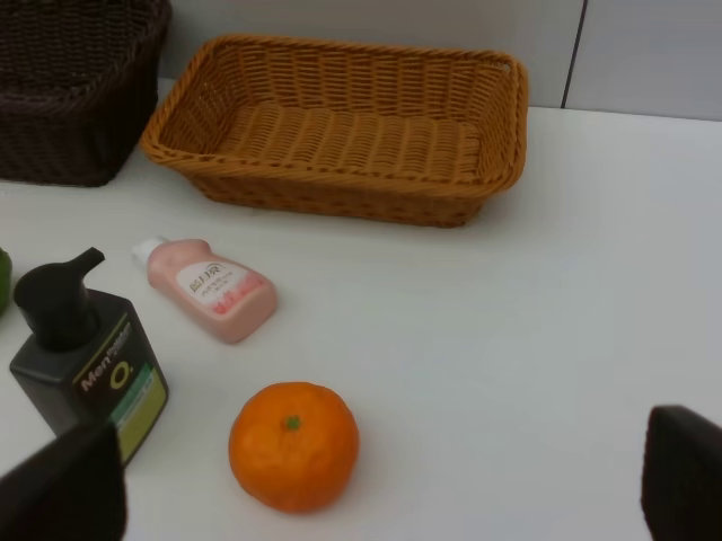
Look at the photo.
Question: table visible?
Answer: Yes.

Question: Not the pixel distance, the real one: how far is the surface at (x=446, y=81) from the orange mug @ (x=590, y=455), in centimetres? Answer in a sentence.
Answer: I'd need a view that shows the orange mug, and this one doesn't.

